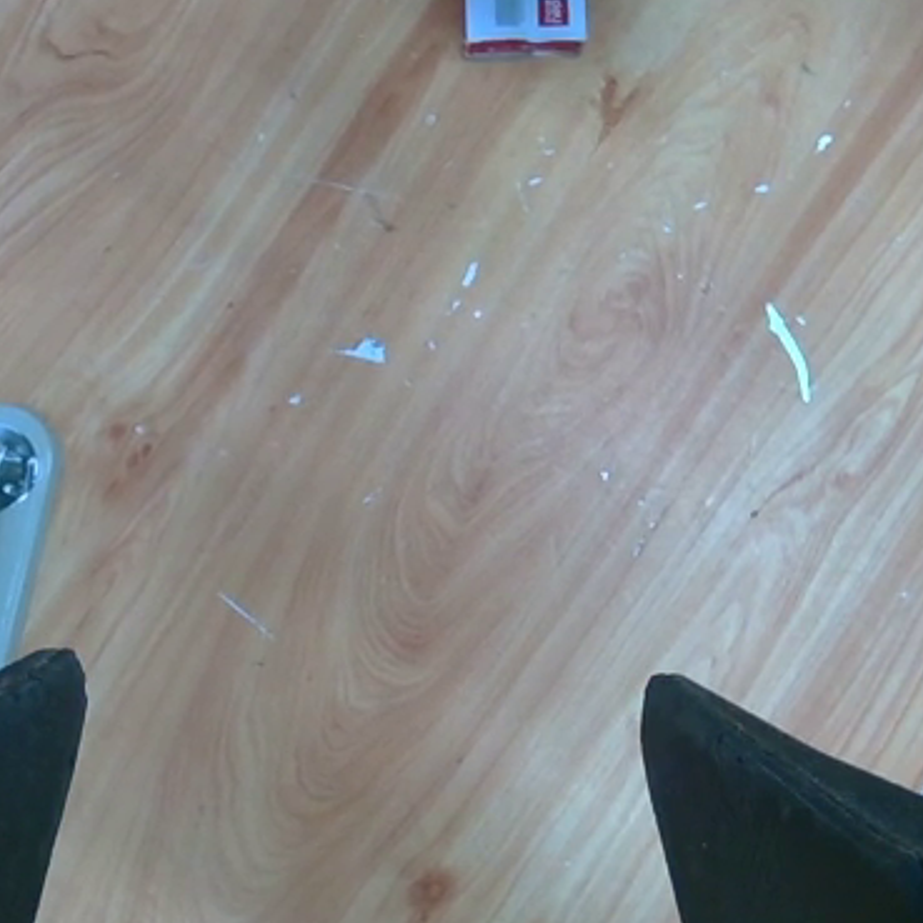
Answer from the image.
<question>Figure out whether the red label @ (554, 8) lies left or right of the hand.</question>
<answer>Right.</answer>
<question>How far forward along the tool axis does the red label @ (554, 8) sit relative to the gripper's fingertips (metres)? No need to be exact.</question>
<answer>0.26 m.</answer>
